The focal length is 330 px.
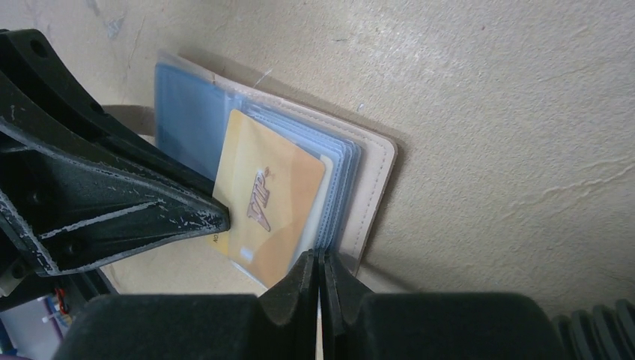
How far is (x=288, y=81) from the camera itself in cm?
15.7

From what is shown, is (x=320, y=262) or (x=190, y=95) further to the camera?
(x=190, y=95)

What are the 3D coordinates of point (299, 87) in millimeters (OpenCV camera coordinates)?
(-11, -46, 154)

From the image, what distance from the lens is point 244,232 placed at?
0.172 metres

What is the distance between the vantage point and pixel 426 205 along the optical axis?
130mm

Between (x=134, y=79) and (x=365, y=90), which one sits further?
(x=134, y=79)

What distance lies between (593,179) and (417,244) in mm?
63

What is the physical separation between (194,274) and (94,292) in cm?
20.3

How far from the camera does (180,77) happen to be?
0.605ft

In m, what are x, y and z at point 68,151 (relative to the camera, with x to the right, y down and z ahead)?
(-0.104, -0.013, 0.131)

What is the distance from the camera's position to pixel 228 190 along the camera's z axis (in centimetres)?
17.0

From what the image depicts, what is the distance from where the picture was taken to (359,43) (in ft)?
0.436

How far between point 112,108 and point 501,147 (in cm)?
27.8

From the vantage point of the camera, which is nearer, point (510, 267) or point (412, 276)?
point (510, 267)

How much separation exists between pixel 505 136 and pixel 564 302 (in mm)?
60

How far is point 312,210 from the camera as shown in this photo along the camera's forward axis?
14.2 centimetres

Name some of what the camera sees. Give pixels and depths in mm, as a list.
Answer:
- table (487,113): 112 mm
- open card holder (374,180): 138 mm

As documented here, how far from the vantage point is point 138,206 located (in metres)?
0.155
